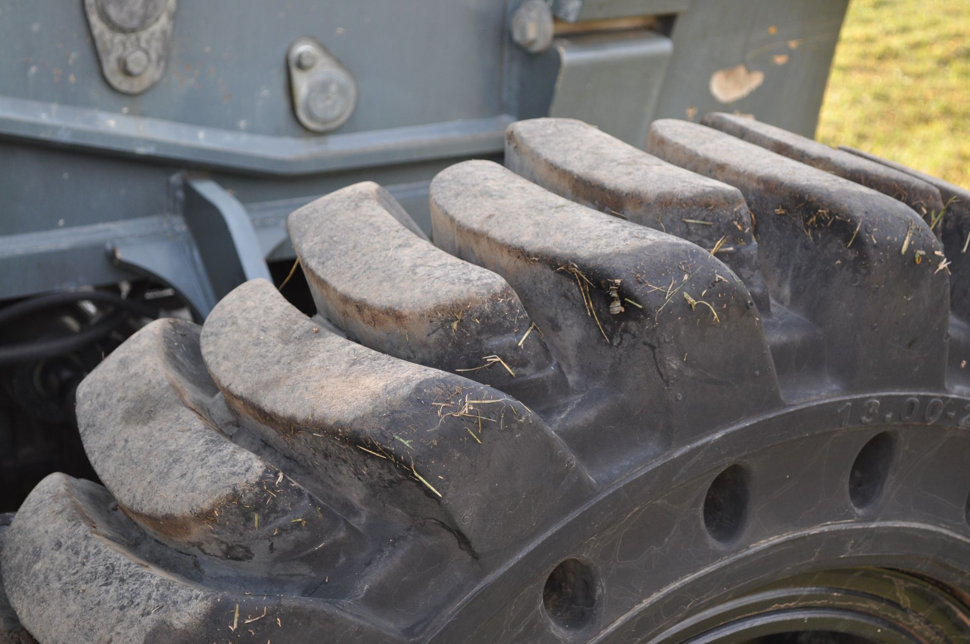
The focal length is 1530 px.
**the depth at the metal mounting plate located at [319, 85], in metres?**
1.439 m

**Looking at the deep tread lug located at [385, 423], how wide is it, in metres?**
0.103 m

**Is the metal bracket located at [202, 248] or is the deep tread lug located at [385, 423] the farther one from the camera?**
the metal bracket

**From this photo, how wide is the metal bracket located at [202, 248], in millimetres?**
136 mm

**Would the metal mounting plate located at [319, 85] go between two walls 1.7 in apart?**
no

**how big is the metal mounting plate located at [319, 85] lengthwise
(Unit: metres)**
0.093 m

